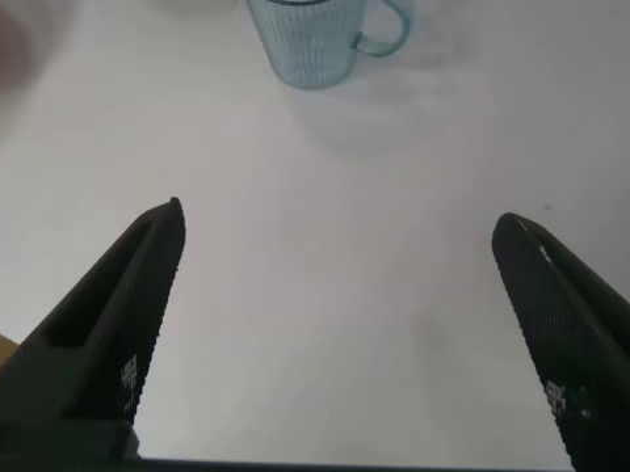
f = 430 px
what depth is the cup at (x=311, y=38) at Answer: It's roughly 259 mm from the lens.
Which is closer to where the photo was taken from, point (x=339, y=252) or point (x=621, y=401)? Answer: Point (x=621, y=401) sits closer.
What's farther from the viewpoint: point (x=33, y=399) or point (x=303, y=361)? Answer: The more distant is point (x=303, y=361).
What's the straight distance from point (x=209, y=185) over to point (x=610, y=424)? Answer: Approximately 291 mm.
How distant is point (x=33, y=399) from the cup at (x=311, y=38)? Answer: Close to 245 mm.
